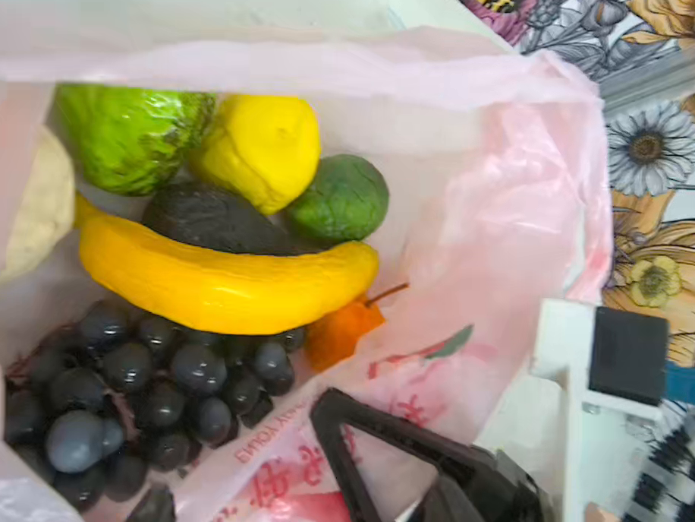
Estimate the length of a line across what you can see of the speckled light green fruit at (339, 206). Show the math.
Real span ≈ 6.0 cm
Edges: (315, 241), (370, 163)
Span in the image = √((370 - 315)² + (241 - 163)²) = 95 px
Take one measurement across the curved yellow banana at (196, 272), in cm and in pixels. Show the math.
Real span ≈ 13.8 cm
Edges: (79, 253), (354, 298)
Span in the image = √((354 - 79)² + (298 - 253)²) = 279 px
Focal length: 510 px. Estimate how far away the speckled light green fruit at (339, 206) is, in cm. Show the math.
Distance from the camera = focal length · real span / span in the image = 510 · 6.0 / 95 = 32.2 cm
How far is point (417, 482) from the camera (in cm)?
21.5
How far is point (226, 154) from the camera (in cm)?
25.6
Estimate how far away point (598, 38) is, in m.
0.63
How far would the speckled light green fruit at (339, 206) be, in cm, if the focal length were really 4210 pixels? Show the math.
Distance from the camera = focal length · real span / span in the image = 4210 · 6.0 / 95 = 265.9 cm
